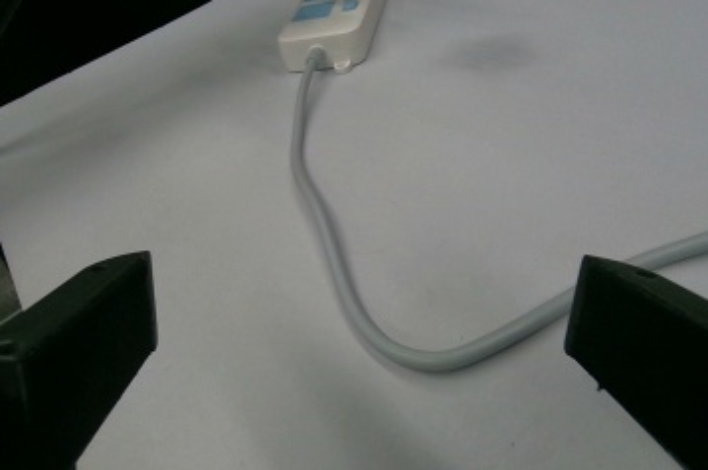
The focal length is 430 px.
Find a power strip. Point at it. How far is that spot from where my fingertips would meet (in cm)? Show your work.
Where the fingertips would meet: pixel (349, 257), depth ≈ 11.2 cm
Power strip: pixel (333, 24), depth ≈ 33.8 cm
Ahead = object depth - fingertip depth = 33.8 - 11.2 = 22.6 cm
Right of the fingertips ≈ 0.5 cm
Down from the fingertips ≈ -17.1 cm
Total distance = √(ahead² + right² + down²) = √(22.6² + 0.5² + (-17.1)²) = 28.3 cm
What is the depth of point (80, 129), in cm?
40.5
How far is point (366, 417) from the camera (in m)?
0.159
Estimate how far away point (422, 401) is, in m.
0.157
